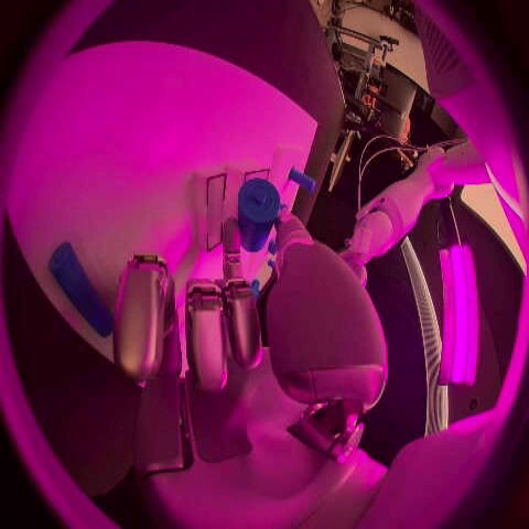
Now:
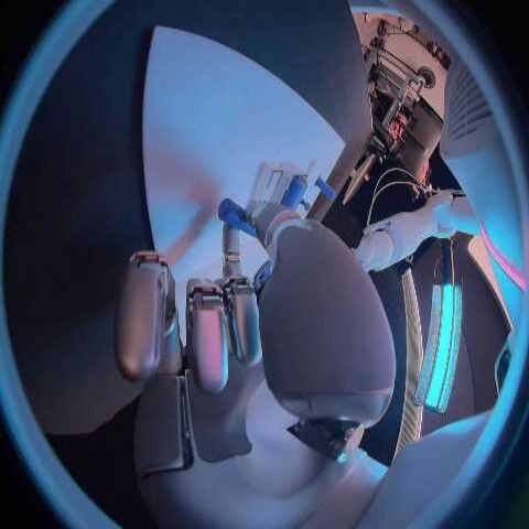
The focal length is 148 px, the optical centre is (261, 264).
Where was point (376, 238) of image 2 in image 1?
[371, 220]
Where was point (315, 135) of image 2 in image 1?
[273, 116]
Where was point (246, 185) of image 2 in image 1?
[179, 213]
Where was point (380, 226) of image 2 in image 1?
[373, 205]
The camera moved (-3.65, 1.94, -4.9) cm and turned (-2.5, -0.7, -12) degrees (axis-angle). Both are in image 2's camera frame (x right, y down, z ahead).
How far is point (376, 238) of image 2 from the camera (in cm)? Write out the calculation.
Same point in image 1: (371, 220)
Lens distortion: too large to triangulate
Depth by eye ≈ 34.5 cm
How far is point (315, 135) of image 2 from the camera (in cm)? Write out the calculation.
Same point in image 1: (273, 116)
Lens distortion: too large to triangulate
Depth by eye ≈ 17.3 cm
